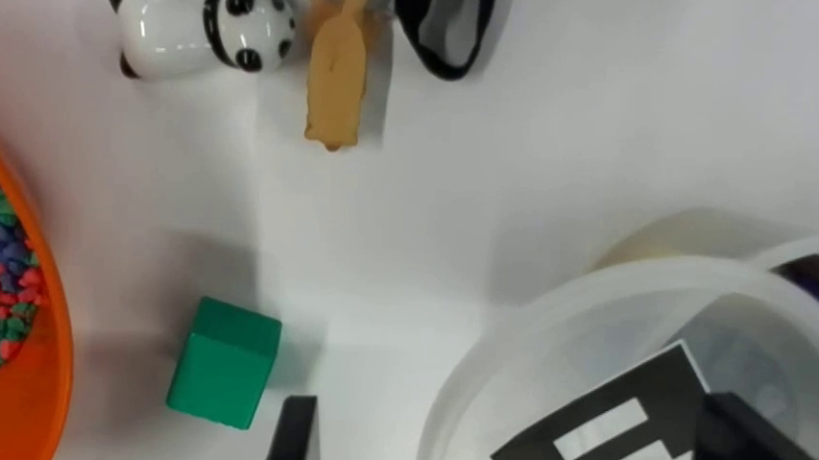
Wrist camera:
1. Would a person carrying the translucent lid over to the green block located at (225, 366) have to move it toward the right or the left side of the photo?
Left.
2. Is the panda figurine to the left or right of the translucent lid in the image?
Left.
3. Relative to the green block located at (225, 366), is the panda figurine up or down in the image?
Up.
